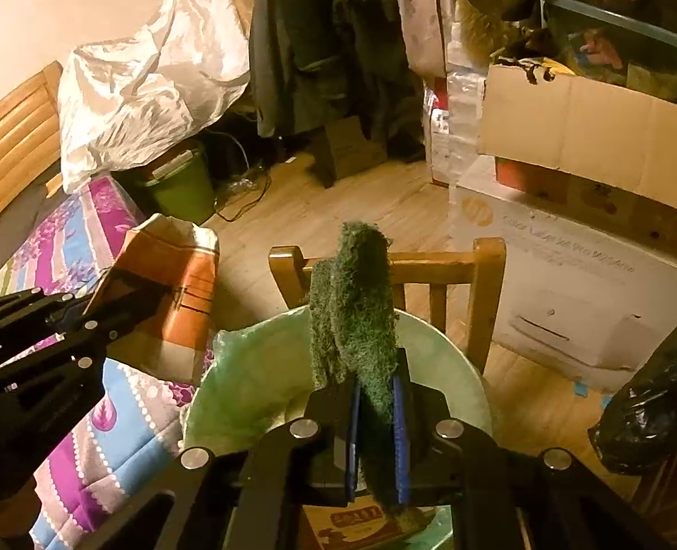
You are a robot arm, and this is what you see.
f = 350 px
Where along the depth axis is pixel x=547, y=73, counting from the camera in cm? Around 34.8 centimeters.
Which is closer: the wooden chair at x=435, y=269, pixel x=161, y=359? Pixel x=161, y=359 is closest.
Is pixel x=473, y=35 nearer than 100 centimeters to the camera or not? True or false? true
